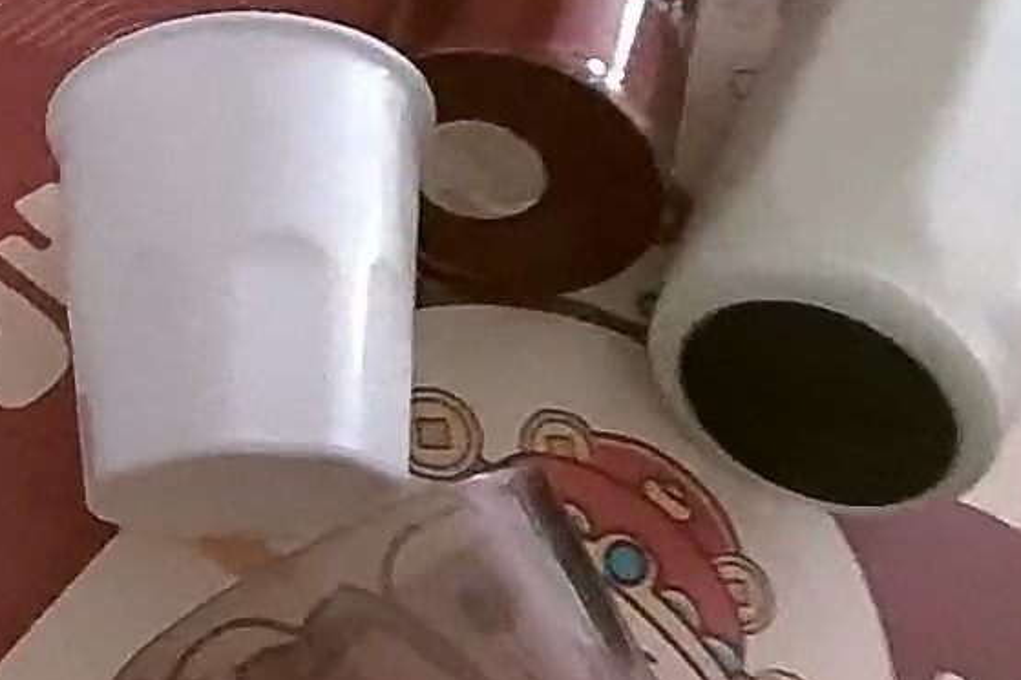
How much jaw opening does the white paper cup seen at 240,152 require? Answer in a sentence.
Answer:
For the white paper cup seen at 240,152, the width is 5.1 cm.
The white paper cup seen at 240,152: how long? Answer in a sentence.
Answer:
The object referred to as the white paper cup seen at 240,152 is roughly 7.7 cm long.
